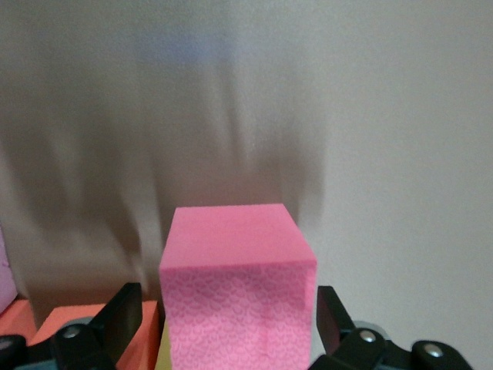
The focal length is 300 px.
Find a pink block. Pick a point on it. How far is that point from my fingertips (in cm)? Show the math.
Where the fingertips would meet: pixel (230, 301), depth ≈ 16.4 cm
Pink block: pixel (239, 265), depth ≈ 10.8 cm
Forward = object depth - fingertip depth = 10.8 - 16.4 = -5.6 cm
Right of the fingertips ≈ 0.7 cm
Down from the fingertips ≈ -3.4 cm
Straight-line distance = √(forward² + right² + down²) = √((-5.6)² + 0.7² + (-3.4)²) = 6.6 cm
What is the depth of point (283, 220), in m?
0.145
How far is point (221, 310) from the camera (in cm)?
11.3
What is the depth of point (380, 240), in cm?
18.3
